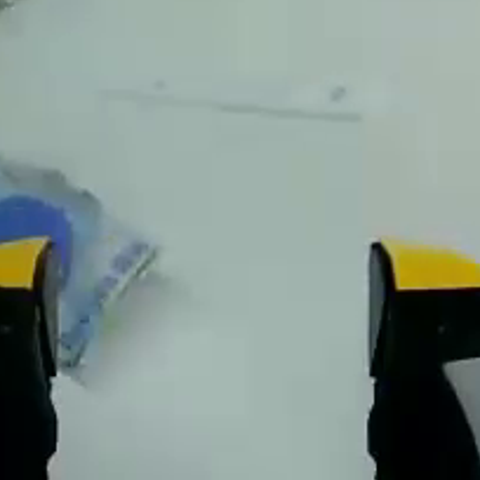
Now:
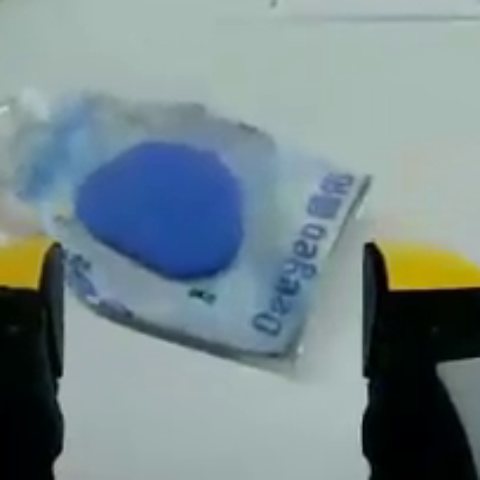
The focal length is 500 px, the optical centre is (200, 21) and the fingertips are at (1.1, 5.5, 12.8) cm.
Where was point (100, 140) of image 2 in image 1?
out of view
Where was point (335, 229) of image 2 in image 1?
[123, 282]
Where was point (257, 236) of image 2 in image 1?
[75, 278]
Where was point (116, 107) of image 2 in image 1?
[1, 164]
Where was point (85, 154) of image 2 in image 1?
out of view
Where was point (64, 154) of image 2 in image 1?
out of view
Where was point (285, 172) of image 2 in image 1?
[103, 234]
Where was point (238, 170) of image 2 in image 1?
[77, 227]
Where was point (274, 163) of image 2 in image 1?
[97, 226]
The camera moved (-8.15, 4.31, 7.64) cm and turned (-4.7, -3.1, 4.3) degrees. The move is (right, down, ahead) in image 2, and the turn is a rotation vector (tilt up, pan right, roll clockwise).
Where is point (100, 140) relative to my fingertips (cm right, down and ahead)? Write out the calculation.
Match in image 1: out of view, so can't triangulate
Estimated depth ≈ 31.5 cm
Right of the camera ≈ -6.6 cm
Down from the camera ≈ 7.8 cm
From the fingertips = (right, down, depth) - fingertips = (-6.6, 7.8, 31.5) - (1.1, 5.5, 12.8) = (-7.7, 2.3, 18.7) cm
Between the fingers? no
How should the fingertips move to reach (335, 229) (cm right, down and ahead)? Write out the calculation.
Match in image 1: (123, 282)
Lens distortion: too large to triangulate
Estimated depth ≈ 20.6 cm
Right of the camera ≈ 6.1 cm
Down from the camera ≈ 9.4 cm
From the fingertips = (right, down, depth) - fingertips = (6.1, 9.4, 20.6) - (1.1, 5.5, 12.8) = (5.0, 3.9, 7.8) cm
Between the fingers? no
